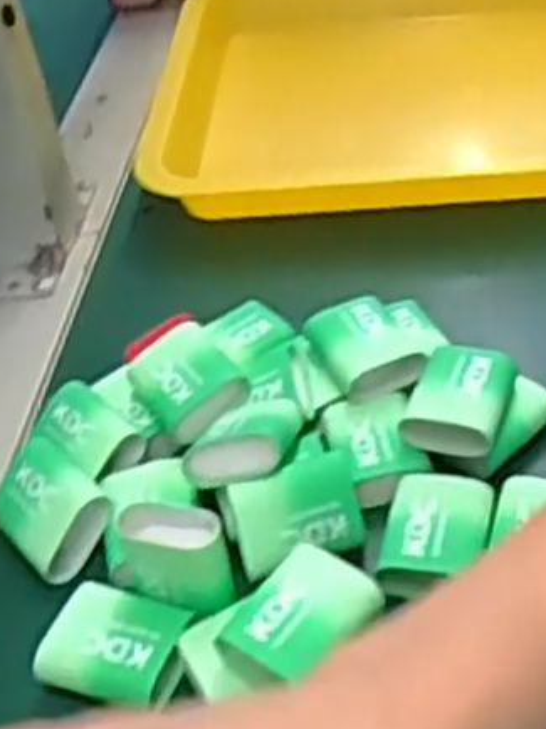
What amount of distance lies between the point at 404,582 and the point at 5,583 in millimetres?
140

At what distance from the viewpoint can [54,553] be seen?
1.347 ft

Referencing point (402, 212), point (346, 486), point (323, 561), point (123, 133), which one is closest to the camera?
point (323, 561)

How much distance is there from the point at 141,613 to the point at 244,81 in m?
0.439

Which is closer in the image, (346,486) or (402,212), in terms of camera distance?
(346,486)

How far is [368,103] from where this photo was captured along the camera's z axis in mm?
748

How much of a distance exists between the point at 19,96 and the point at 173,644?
0.878 ft

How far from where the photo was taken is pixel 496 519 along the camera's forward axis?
0.394 meters

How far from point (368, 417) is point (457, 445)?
0.040 m

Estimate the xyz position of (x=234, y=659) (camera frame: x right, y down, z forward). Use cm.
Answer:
(-1.1, 8.8, 35.7)

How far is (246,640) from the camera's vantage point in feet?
1.147

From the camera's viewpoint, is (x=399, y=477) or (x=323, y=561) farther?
(x=399, y=477)

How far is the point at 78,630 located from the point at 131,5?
0.525m

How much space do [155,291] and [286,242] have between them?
0.069m

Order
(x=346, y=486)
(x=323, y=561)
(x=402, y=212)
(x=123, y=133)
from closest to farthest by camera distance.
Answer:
(x=323, y=561)
(x=346, y=486)
(x=402, y=212)
(x=123, y=133)

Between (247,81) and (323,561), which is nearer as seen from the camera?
(323,561)

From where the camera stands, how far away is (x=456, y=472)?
412 millimetres

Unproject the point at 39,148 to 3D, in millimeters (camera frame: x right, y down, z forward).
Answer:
(-108, -101, 534)

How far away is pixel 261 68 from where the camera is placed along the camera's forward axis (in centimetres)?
72.6

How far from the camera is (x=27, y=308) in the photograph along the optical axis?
546mm

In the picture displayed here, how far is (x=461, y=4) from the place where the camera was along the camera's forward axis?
70.9 cm

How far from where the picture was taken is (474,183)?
533 millimetres

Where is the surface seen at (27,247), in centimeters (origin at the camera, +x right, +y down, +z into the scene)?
(-11.8, -5.7, 56.0)
